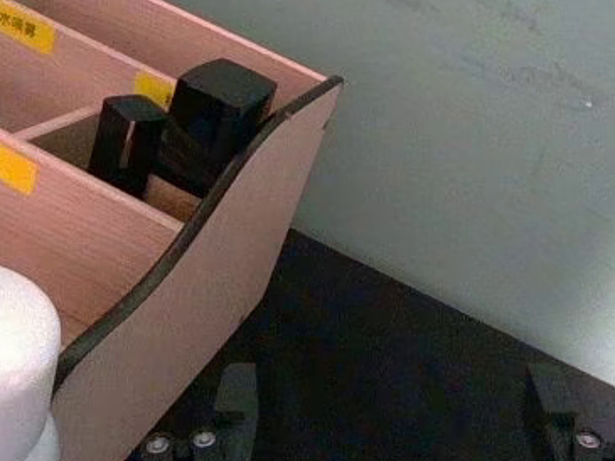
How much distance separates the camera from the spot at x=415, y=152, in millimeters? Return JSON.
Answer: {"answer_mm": 412}
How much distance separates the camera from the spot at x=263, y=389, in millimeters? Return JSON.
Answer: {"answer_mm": 325}
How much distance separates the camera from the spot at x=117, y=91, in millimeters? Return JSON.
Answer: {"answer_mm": 288}
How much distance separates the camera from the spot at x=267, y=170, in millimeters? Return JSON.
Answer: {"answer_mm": 263}
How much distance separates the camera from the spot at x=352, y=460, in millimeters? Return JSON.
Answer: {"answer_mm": 307}
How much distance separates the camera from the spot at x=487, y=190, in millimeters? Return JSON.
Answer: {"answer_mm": 405}
